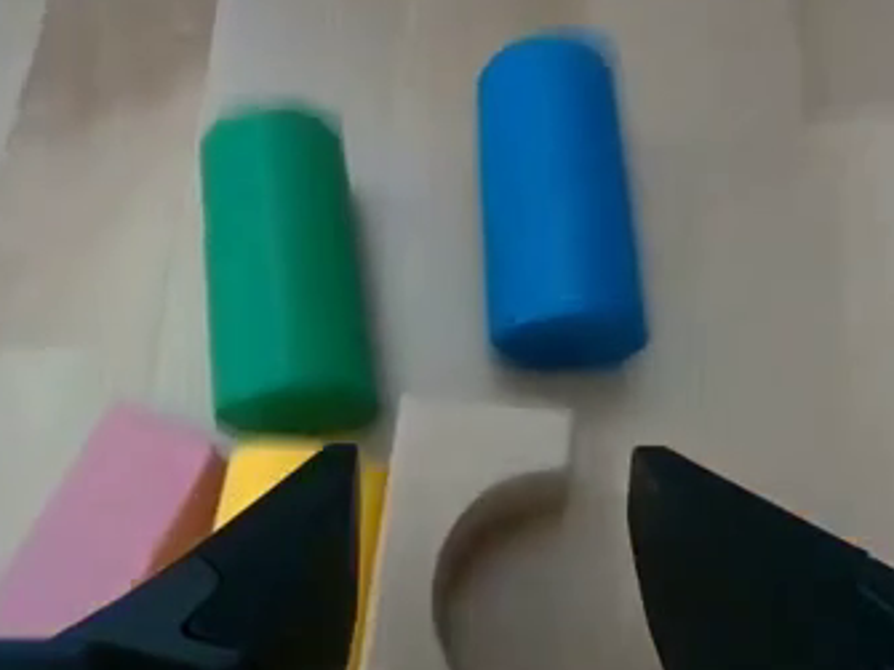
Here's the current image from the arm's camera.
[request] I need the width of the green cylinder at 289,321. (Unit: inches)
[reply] 1.1 inches.
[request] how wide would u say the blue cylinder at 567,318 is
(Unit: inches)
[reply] 1.0 inches.
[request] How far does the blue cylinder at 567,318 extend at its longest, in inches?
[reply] 2.5 inches.
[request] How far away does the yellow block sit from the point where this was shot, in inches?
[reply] 5.6 inches.
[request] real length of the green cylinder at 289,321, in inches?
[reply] 2.5 inches.
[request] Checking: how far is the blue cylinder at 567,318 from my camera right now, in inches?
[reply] 5.8 inches.
